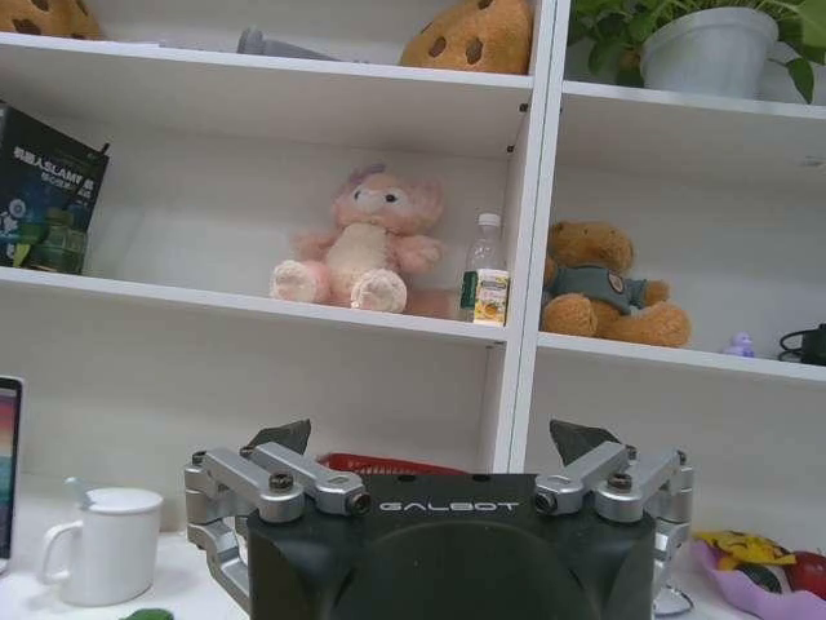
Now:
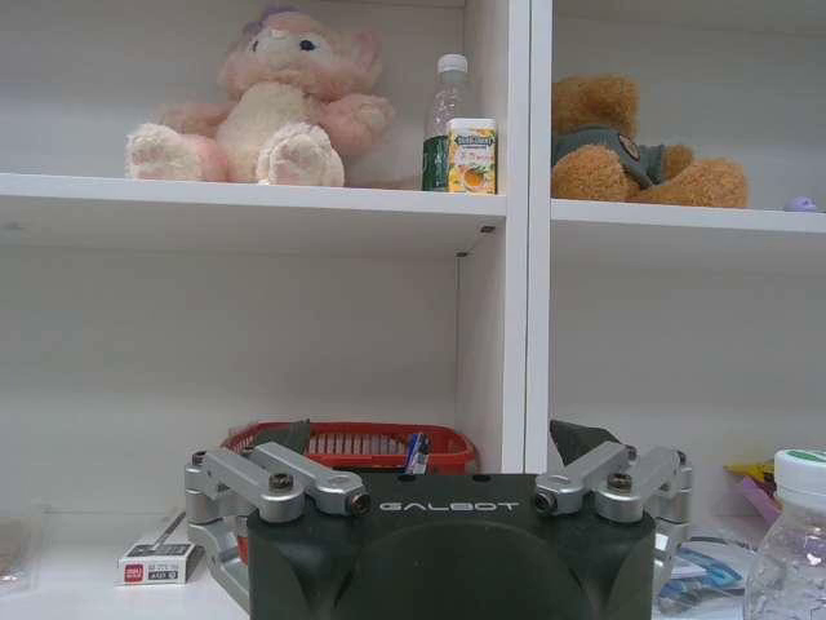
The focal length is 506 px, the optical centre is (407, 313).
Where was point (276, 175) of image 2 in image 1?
[363, 300]
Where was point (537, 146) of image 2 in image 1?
[532, 296]
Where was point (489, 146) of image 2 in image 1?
[503, 289]
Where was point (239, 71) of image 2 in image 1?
[343, 212]
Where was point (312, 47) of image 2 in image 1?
[394, 199]
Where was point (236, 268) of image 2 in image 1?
[327, 339]
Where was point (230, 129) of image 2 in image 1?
[335, 255]
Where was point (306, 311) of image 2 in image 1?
[373, 375]
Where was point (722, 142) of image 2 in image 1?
[706, 272]
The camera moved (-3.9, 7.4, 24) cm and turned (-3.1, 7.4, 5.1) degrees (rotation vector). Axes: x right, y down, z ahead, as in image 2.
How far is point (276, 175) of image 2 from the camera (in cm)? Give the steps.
In image 1: (363, 300)
Lens distortion: small
With the camera's turn undone = (363, 300) rotated by (3.1, -7.4, -5.1) degrees = (294, 279)
Parallax in y = 279 - 175 = 104 px
Pixels from centre = 279 - 313 = -34 px
Depth = (focal length * move down - pixels from centre * move ahead) / parallax = (506 * 7.4 - (-34) * 24) / 104 = (3744.4 - (-816)) / 104 = 4560.4 / 104 = 43.8 cm
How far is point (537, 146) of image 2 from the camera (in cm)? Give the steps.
In image 1: (532, 296)
Lens distortion: small
With the camera's turn undone = (532, 296) rotated by (3.1, -7.4, -5.1) degrees = (462, 261)
Parallax in y = 261 - 146 = 115 px
Pixels from centre = 261 - 313 = -52 px
Depth = (focal length * move down - pixels from centre * move ahead) / parallax = (506 * 7.4 - (-52) * 24) / 115 = (3744.4 - (-1248)) / 115 = 4992.4 / 115 = 43.4 cm
